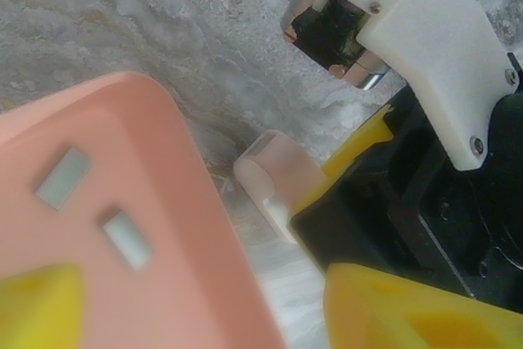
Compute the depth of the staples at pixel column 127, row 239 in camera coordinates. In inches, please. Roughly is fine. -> 8 in
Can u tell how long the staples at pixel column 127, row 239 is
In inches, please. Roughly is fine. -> 1 in
